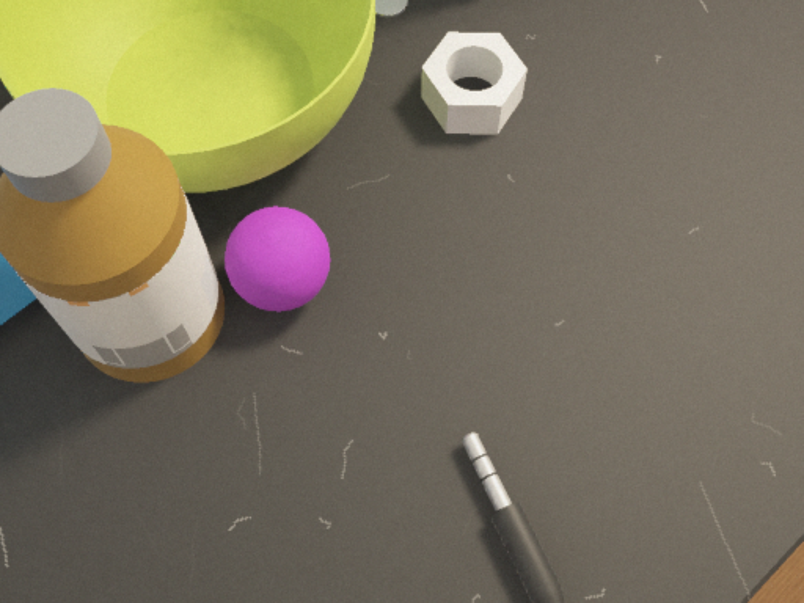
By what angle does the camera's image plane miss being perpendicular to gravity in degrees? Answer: Approx. 25 deg
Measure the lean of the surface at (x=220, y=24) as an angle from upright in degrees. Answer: Approx. 90 deg
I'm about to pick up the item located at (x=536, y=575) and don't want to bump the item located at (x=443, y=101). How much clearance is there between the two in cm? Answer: Approx. 13.6 cm
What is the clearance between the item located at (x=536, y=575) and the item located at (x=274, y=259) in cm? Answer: Approx. 7.7 cm
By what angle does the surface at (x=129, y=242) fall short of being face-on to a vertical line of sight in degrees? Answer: Approx. 56 deg
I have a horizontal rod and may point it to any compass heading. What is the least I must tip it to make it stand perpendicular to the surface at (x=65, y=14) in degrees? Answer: Approx. 31 deg
